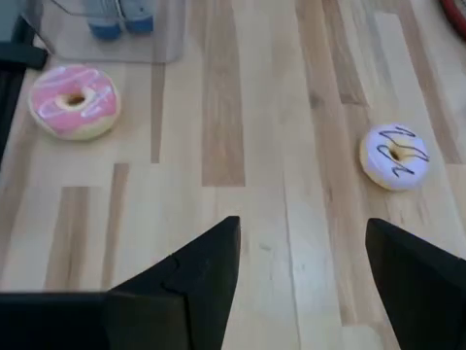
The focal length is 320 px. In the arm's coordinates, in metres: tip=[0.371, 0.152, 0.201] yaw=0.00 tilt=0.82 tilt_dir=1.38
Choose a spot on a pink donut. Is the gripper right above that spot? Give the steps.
Pink donut: pixel (73, 96)
Spot straight below the gripper: (241, 290)
Offset right in the picture ≈ -0.185 m
Offset up in the picture ≈ 0.181 m
Picture right, in the arm's axes = (cos(yaw), sin(yaw)) = (cos(0.00), sin(0.00)) = (1.000, 0.000)
Picture up, in the arm's axes = (-sin(yaw), cos(yaw)) = (0.000, 1.000)
Move = offset right × picture right + offset up × picture up = -0.185 × (1.000, 0.000) + 0.181 × (0.000, 1.000) = (-0.185, 0.181) m
Goal = tip + move = (0.371, 0.152) + (-0.185, 0.181) = (0.186, 0.333) m
Length of the move = √((-0.185)² + 0.181²) = 0.259 m
Lined up (within 0.02 m)? 0.259 ≥ 0.02, so no
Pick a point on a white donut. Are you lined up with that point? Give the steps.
White donut: pixel (394, 154)
Spot straight below the gripper: (241, 290)
Offset right in the picture ≈ 0.177 m
Offset up in the picture ≈ 0.160 m
Picture right, in the arm's axes = (cos(yaw), sin(yaw)) = (cos(0.00), sin(0.00)) = (1.000, 0.000)
Picture up, in the arm's axes = (-sin(yaw), cos(yaw)) = (0.000, 1.000)
Move = offset right × picture right + offset up × picture up = 0.177 × (1.000, 0.000) + 0.160 × (0.000, 1.000) = (0.177, 0.160) m
Goal = tip + move = (0.371, 0.152) + (0.177, 0.160) = (0.548, 0.312) m
Length of the move = √(0.177² + 0.160²) = 0.239 m
Lined up (within 0.02 m)? 0.239 ≥ 0.02, so no
